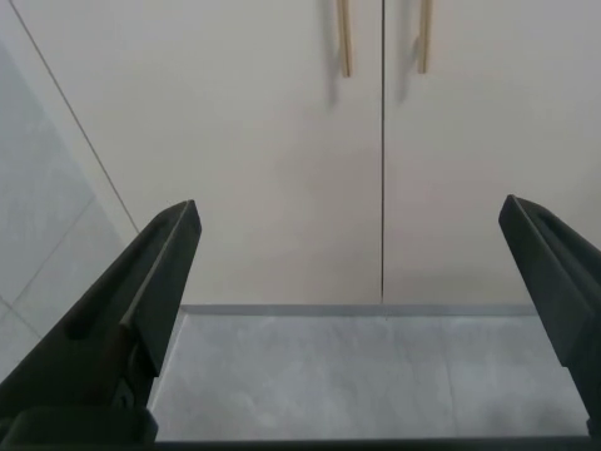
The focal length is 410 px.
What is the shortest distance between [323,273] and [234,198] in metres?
0.206

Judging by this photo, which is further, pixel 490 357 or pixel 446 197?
pixel 490 357

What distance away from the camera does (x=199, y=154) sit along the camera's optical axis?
54.8cm

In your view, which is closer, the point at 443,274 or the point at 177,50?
the point at 177,50

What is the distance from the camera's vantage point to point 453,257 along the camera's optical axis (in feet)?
2.112

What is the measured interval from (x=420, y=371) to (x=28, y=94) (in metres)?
0.746

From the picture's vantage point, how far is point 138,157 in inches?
22.05

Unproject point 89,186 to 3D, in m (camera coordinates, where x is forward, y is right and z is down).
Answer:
(0.608, -0.305, -0.057)

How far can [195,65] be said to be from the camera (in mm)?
463

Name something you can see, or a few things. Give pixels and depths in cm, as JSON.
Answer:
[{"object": "double cabinet doors", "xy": [382, 149], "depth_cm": 51.5}]

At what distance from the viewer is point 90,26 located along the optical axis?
17.48 inches

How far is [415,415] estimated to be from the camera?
70.4cm

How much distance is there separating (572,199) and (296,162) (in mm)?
386

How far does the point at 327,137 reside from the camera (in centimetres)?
51.1

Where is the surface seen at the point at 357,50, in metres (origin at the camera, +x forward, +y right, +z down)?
(0.434, 0.061, -0.186)

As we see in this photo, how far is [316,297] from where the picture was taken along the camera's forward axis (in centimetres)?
74.0

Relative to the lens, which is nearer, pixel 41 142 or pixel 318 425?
pixel 41 142

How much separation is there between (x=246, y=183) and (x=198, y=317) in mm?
448
